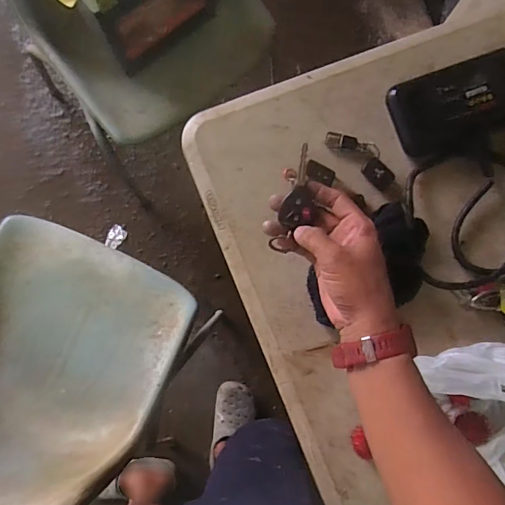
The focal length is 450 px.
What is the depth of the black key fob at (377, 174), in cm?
67.9
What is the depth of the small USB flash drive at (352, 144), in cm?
67.9
